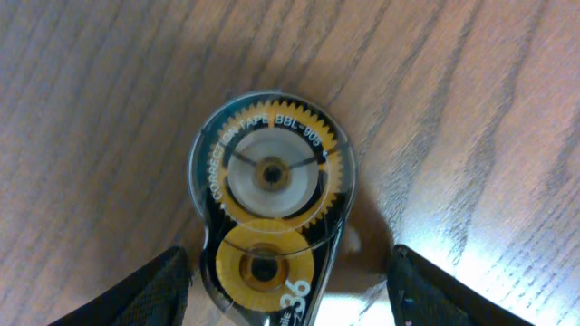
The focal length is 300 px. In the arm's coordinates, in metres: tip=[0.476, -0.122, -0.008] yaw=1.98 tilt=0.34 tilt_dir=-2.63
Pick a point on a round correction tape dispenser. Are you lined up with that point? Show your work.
Round correction tape dispenser: pixel (273, 168)
Spot straight below the gripper: (286, 269)
Offset right in the image ≈ -0.004 m
Offset up in the image ≈ 0.033 m
Image right, in the arm's axes = (cos(yaw), sin(yaw)) = (cos(1.98), sin(1.98)) = (-0.398, 0.917)
Image up, in the arm's axes = (-sin(yaw), cos(yaw)) = (-0.917, -0.398)
Move = offset right · image right + offset up · image up = -0.004 · (-0.398, 0.917) + 0.033 · (-0.917, -0.398) = (-0.029, -0.017) m
Target = tip + move = (0.476, -0.122) + (-0.029, -0.017) = (0.447, -0.139) m
Distance to move = √((-0.029)² + (-0.017)²) = 0.034 m
Lined up (within 0.02 m)? 0.034 ≥ 0.02, so no
